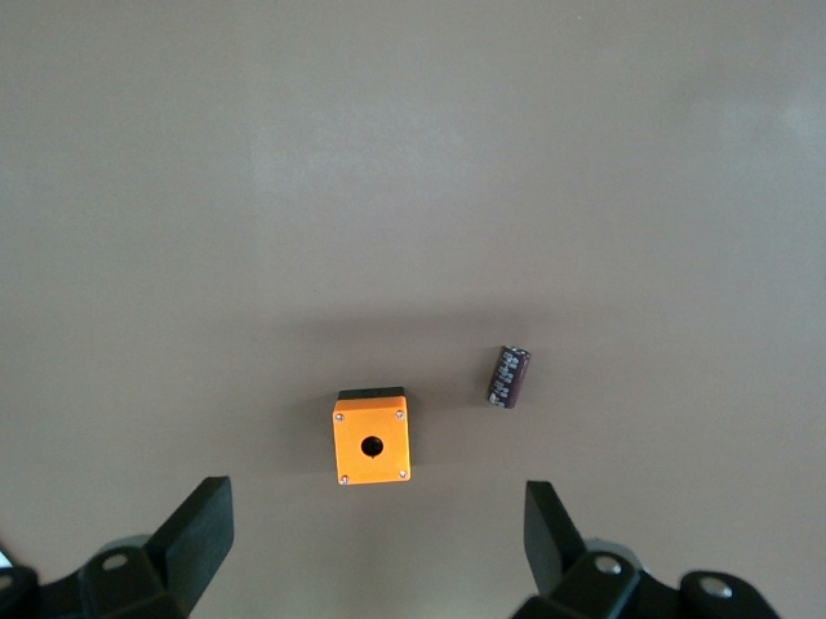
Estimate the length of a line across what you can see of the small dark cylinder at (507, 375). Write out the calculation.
True size ≈ 6.6 cm
Opposite edges: (498, 405), (517, 347)
Size in pixels = √((517 − 498)² + (405 − 347)²) = 61 px
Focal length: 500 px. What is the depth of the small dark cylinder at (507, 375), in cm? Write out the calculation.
Distance = focal length × true size ÷ size in pixels = 500 × 6.6 ÷ 61 = 54.1 cm
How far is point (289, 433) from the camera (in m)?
0.548
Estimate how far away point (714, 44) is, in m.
0.497
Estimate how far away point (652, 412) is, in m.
0.567
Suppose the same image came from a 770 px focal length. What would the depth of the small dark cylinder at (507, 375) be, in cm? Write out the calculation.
Distance = focal length × true size ÷ size in pixels = 770 × 6.6 ÷ 61 = 83.3 cm
